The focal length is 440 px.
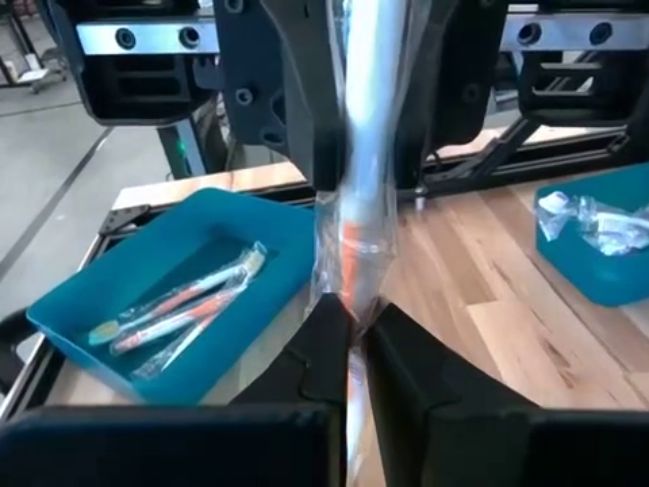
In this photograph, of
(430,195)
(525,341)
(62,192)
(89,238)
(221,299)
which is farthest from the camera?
(62,192)

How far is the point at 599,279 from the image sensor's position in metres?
0.40

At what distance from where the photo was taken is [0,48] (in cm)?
502.6

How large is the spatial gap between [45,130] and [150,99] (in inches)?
181.01

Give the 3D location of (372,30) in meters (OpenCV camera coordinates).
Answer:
(0.008, -0.038, 0.078)

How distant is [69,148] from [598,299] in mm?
3950

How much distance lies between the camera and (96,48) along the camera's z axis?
5.36 inches

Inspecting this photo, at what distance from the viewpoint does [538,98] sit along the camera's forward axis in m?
0.15

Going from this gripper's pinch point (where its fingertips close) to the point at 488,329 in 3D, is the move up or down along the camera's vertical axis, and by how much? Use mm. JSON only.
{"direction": "down", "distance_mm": 60}

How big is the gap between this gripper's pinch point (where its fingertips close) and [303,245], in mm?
358

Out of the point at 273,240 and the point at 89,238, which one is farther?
the point at 89,238

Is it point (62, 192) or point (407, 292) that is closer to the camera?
point (407, 292)

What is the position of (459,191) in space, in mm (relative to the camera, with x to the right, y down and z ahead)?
(184, -71, 605)

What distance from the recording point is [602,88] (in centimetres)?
14.8

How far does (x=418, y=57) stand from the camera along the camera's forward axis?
0.277ft

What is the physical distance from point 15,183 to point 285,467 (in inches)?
148.16

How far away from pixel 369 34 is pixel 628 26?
10.0cm

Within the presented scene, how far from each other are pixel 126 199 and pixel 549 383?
63.4cm

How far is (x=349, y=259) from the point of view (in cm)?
9.5

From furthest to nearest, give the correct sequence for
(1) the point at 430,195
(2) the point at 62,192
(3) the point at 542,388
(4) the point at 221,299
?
(2) the point at 62,192
(1) the point at 430,195
(4) the point at 221,299
(3) the point at 542,388

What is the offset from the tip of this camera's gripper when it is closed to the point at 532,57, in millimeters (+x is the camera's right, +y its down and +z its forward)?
(56, -77, 26)

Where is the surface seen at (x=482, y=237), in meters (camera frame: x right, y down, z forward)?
(0.187, -0.007, 0.524)

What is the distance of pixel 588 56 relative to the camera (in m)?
0.14

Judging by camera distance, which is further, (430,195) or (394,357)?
(430,195)

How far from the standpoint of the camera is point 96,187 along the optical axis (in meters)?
2.84

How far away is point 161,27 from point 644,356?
42.4cm

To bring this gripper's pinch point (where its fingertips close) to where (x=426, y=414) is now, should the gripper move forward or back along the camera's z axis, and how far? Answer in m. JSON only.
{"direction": "back", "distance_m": 0.052}
